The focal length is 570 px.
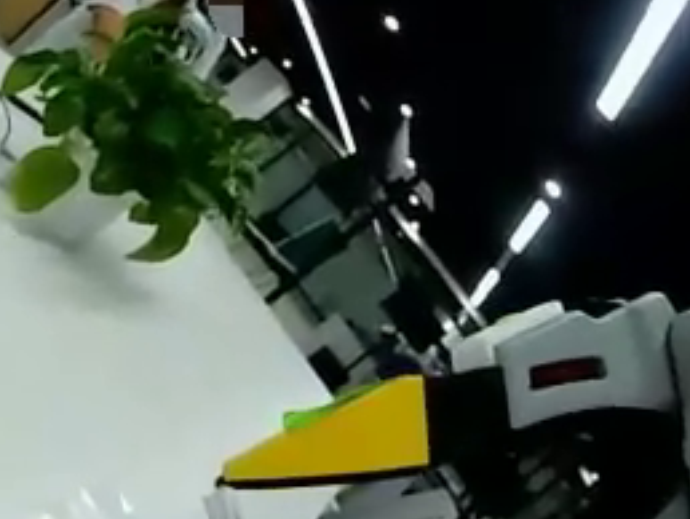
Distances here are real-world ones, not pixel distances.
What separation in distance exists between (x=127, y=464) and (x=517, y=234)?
4.933 metres

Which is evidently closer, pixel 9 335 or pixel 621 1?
pixel 9 335

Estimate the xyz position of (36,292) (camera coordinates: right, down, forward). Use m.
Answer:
(-0.313, 0.028, 0.512)

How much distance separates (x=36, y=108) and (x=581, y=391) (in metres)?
1.054

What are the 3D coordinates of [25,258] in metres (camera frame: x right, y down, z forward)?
(-0.344, -0.010, 0.544)

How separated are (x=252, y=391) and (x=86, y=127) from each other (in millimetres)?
592

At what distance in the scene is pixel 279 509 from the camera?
2.328ft

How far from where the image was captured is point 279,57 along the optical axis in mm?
5584

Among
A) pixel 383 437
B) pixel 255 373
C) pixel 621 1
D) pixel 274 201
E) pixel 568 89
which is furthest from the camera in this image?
pixel 274 201

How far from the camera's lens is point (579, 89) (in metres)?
3.471

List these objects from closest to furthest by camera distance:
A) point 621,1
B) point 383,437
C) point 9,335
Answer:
point 383,437 < point 9,335 < point 621,1

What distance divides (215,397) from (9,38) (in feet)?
14.560

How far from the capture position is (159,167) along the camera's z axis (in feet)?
2.004

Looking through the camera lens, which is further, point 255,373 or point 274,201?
point 274,201

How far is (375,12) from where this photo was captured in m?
4.635

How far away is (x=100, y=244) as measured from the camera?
30.97 inches

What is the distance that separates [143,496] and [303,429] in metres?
0.403

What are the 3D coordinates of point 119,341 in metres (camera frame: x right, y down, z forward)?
(-0.265, 0.093, 0.622)

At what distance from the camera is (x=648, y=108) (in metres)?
3.010

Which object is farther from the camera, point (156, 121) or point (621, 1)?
point (621, 1)

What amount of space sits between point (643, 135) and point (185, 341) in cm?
333.8

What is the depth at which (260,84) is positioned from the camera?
5.382m

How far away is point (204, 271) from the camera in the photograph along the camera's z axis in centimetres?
134.2
